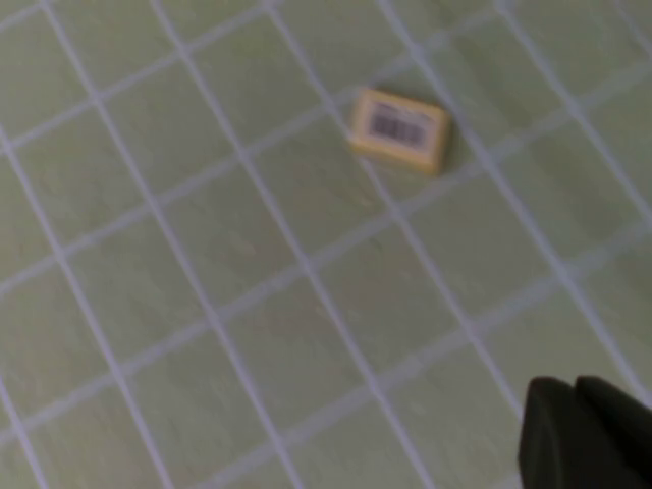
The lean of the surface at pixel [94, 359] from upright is 90 deg.
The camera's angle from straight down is 13 deg.
